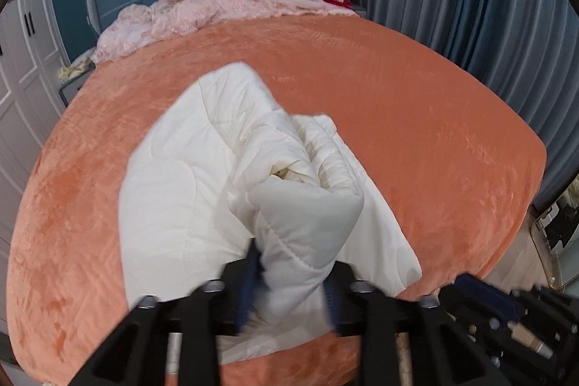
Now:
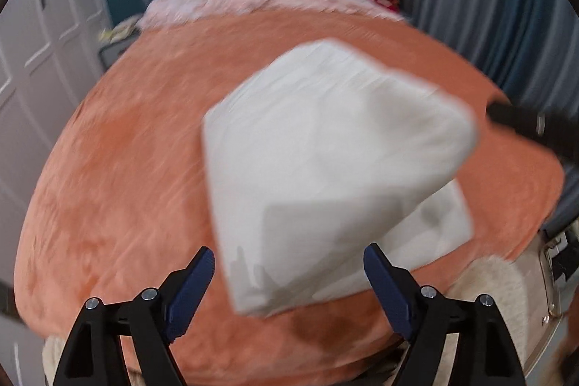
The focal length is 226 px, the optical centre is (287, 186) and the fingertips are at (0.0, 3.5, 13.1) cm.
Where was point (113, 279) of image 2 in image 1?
[76, 334]
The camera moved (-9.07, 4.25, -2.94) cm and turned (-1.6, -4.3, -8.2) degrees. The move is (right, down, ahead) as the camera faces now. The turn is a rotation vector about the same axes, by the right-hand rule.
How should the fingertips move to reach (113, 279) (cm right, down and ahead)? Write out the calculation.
Same point in image 1: (76, 334)
Lens distortion: too large to triangulate
Depth ≈ 21.4 cm
Right of the camera ≈ -23.2 cm
Down from the camera ≈ 12.4 cm
Offset = (right, down, depth) - fingertips = (-23.2, 12.4, 21.4) - (0.0, 3.5, 13.1) = (-23.2, 8.9, 8.3) cm
Between the fingers? no
